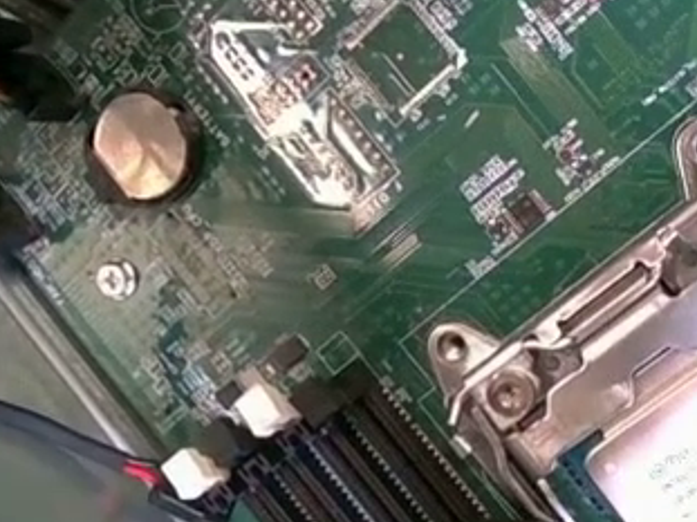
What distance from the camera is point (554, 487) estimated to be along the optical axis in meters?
0.155

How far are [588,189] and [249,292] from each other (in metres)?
0.067

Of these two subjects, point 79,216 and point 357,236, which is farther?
point 79,216

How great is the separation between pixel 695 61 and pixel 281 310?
0.087 m

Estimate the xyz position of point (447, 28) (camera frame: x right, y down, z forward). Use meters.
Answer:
(0.017, -0.040, 0.154)

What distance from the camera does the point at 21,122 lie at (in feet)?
0.613

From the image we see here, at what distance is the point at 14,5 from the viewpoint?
0.621 feet

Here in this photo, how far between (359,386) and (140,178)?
0.058 metres

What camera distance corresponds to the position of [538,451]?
149 mm

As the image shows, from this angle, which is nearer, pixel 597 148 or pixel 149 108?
pixel 597 148

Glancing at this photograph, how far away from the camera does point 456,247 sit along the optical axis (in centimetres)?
15.8

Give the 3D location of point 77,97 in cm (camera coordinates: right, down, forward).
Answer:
(-5.2, -3.2, 17.9)

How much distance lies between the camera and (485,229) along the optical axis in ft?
0.511

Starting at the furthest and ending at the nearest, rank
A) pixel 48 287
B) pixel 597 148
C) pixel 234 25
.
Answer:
pixel 48 287, pixel 234 25, pixel 597 148

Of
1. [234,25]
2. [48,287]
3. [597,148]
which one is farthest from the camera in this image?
[48,287]

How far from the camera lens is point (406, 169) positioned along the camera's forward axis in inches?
6.28

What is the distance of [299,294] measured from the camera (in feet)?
0.557

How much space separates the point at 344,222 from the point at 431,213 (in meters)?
0.017

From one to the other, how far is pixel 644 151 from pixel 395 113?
0.144ft

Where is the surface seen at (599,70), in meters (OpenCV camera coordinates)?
(0.042, -0.032, 0.146)

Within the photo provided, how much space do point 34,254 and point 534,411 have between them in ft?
0.353

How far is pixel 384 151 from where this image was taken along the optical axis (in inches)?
6.32

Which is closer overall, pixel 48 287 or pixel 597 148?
pixel 597 148
